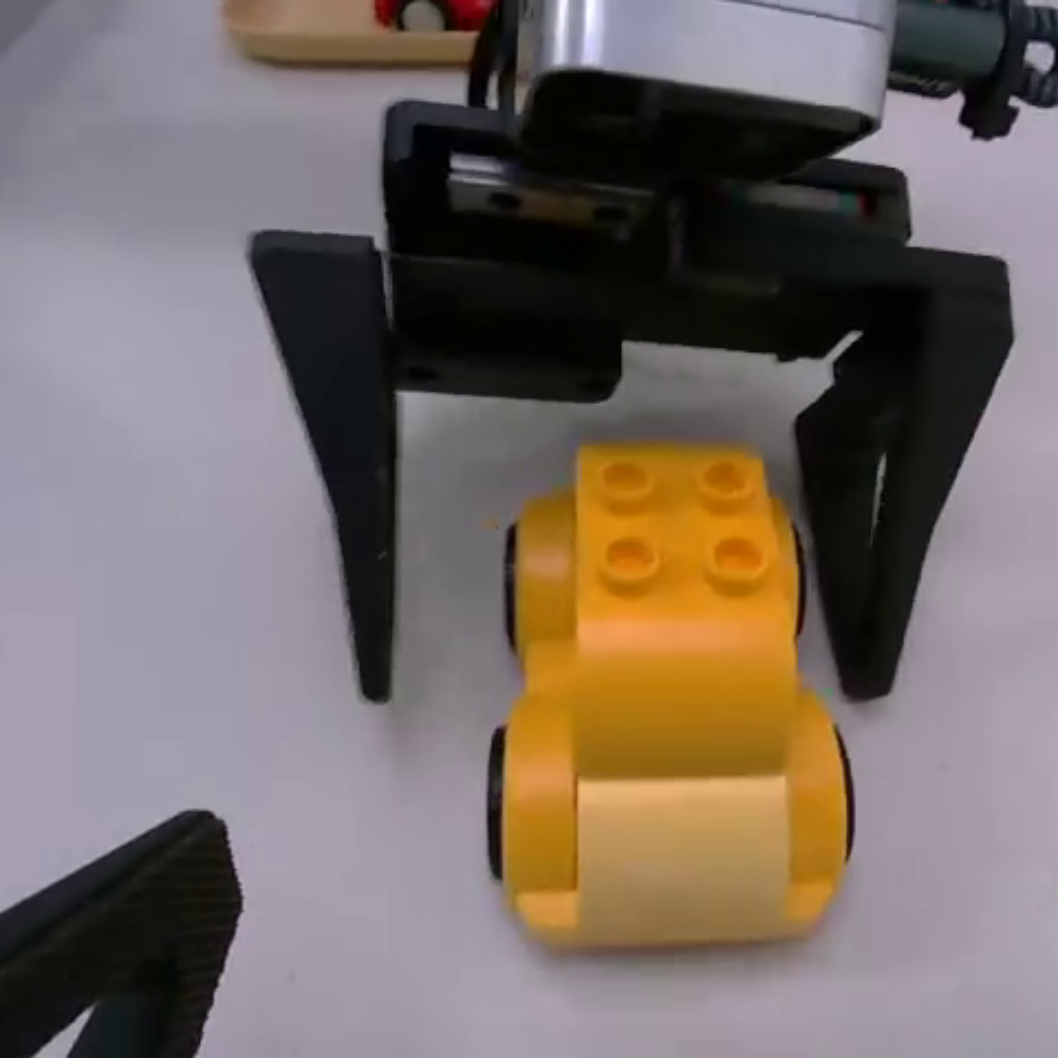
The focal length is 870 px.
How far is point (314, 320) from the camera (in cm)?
13.8
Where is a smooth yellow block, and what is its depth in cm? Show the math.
Pixel: (679, 858)
Edges: (578, 863), (790, 858)
Size in pixels = √((790 − 578)² + (863 − 858)²) = 212 px
True size ≈ 3.1 cm
Distance from the camera = focal length × true size / size in pixels = 870 × 3.1 / 212 = 12.7 cm
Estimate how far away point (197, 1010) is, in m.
0.087
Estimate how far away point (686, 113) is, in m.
0.114
